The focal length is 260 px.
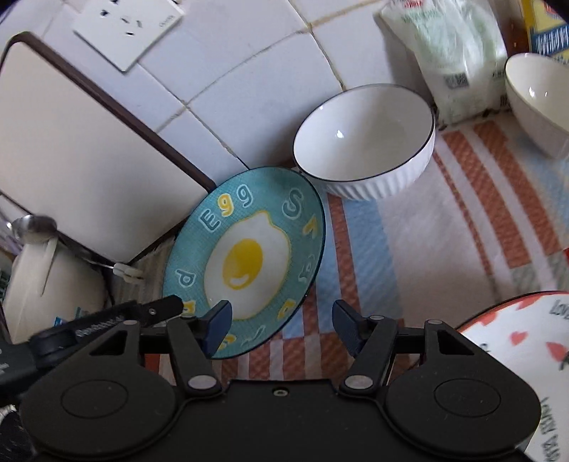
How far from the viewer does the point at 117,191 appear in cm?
30.3

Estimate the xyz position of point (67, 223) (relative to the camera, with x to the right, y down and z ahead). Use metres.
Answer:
(-0.351, -0.042, 0.326)

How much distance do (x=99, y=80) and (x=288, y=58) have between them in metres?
0.208

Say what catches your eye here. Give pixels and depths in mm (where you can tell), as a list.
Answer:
- spoon [35,229]
- plastic packet [452,53]
- white ribbed bowl [366,142]: 229 mm

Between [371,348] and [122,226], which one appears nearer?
[371,348]

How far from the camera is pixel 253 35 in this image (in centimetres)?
18.6

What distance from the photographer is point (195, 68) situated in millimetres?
209

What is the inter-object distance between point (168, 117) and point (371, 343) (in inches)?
11.84

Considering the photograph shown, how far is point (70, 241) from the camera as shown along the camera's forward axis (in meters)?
0.360

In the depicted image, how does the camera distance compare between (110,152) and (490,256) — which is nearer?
(490,256)

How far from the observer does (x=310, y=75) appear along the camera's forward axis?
22.5cm

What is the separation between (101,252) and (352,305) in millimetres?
439

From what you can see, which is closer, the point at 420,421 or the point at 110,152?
the point at 420,421

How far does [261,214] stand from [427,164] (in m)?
0.165

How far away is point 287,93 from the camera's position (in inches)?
9.57

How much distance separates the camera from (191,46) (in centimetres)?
18.8

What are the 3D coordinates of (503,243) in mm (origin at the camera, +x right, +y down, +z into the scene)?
(149, -3, 128)

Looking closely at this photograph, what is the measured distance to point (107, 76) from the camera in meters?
0.192
